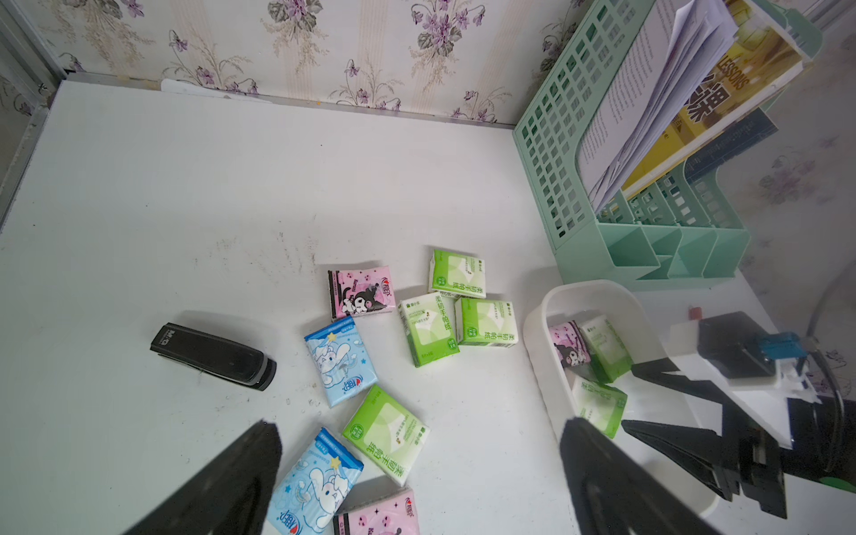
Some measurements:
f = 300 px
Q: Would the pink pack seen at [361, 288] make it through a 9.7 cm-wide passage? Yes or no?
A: yes
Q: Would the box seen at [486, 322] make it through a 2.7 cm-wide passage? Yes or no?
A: no
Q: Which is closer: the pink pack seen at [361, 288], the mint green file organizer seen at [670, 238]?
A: the pink pack
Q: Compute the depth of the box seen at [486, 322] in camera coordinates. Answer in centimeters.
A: 37.2 cm
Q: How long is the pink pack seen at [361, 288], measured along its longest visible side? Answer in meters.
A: 0.071 m
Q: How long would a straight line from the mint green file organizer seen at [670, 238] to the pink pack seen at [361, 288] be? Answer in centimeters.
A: 47.2 cm
